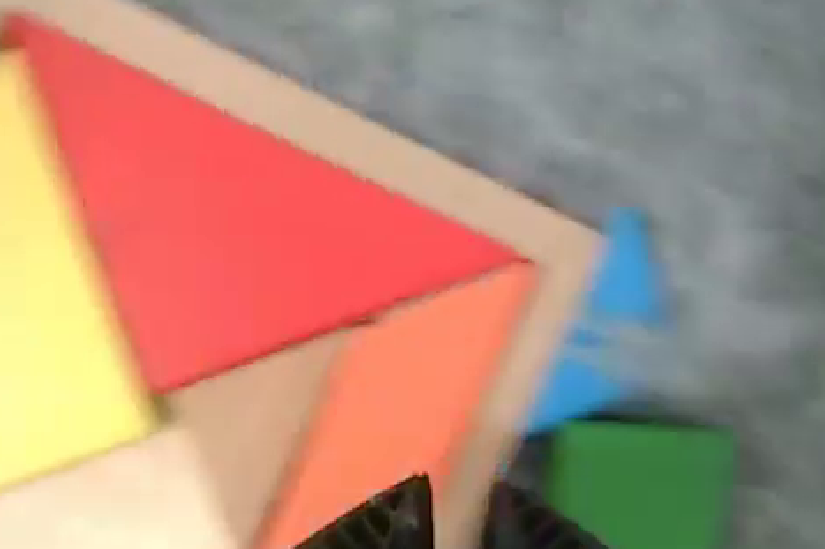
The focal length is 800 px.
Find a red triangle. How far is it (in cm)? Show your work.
Location: (241, 244)
Endpoints: (148, 380), (266, 135)
Apparent span = √((266 − 148)² + (380 − 135)²) = 272 px
Real span ≈ 4.8 cm
Depth = focal length × real span ÷ apparent span = 800 × 4.8 ÷ 272 = 14.1 cm
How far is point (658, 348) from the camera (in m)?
0.165
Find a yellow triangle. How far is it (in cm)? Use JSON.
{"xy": [25, 380], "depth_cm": 13.9}
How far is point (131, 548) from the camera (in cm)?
15.1
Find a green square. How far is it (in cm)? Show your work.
Location: (645, 486)
Endpoints: (549, 493), (724, 518)
Apparent span = √((724 − 549)² + (518 − 493)²) = 177 px
Real span ≈ 3.6 cm
Depth = focal length × real span ÷ apparent span = 800 × 3.6 ÷ 177 = 16.3 cm
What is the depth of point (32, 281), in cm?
13.8
